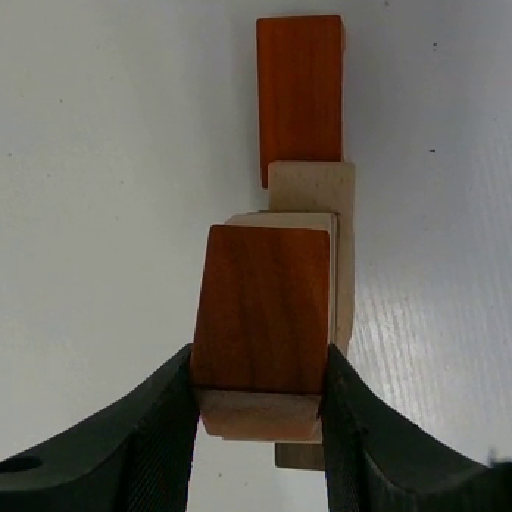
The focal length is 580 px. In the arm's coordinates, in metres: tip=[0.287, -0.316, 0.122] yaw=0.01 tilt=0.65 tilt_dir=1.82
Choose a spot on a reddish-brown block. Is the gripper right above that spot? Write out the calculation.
Reddish-brown block: pixel (262, 308)
Where the gripper would land: (258, 355)
Gap right in the image ≈ 0.004 m
Gap up in the image ≈ 0.017 m
Image right, in the arm's axes = (cos(yaw), sin(yaw)) = (cos(0.01), sin(0.01)) = (1.000, 0.010)
Image up, in the arm's axes = (-sin(yaw), cos(yaw)) = (-0.010, 1.000)
Move = gap right * image right + gap up * image up = 0.004 * (1.000, 0.010) + 0.017 * (-0.010, 1.000) = (0.004, 0.017) m
New position = tip + move = (0.287, -0.316) + (0.004, 0.017) = (0.291, -0.299) m
Length of the move = sqrt(0.004^2 + 0.017^2) = 0.017 m
Lined up (within 0.02 m)? 0.017 < 0.02, so yes
